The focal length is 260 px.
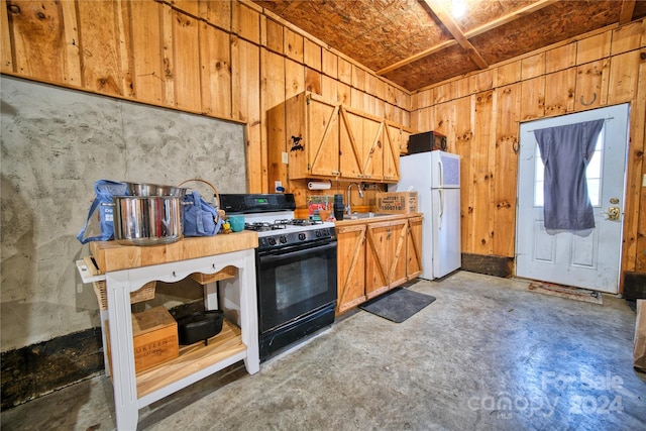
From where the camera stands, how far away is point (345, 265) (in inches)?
104

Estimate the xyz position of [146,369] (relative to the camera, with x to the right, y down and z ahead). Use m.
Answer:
(-1.05, 0.92, 1.54)

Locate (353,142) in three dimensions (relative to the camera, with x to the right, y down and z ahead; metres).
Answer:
(0.36, -0.86, 3.05)

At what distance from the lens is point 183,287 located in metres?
2.20

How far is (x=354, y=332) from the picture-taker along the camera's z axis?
239cm

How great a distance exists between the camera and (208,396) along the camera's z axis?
5.40ft

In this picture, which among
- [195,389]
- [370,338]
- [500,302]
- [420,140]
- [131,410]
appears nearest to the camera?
[131,410]

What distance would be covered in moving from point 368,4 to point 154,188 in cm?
265

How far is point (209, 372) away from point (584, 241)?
14.4 feet

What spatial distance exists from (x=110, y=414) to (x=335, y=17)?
148 inches

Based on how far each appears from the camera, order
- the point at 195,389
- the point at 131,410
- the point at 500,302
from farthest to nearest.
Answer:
the point at 500,302
the point at 195,389
the point at 131,410

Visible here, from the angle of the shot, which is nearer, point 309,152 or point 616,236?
point 309,152

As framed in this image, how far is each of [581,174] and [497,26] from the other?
81.5 inches

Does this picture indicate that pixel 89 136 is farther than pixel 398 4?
No

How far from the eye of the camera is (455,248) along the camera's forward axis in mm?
4043

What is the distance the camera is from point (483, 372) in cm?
182

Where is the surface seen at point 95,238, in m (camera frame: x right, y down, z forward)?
(-1.28, 0.13, 1.45)

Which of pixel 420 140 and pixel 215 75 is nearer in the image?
pixel 215 75

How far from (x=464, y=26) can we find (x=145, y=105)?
3.41 metres

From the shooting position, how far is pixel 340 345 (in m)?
2.19

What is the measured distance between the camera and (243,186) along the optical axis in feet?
8.38

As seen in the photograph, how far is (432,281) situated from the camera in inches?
147

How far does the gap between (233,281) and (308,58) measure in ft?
8.82
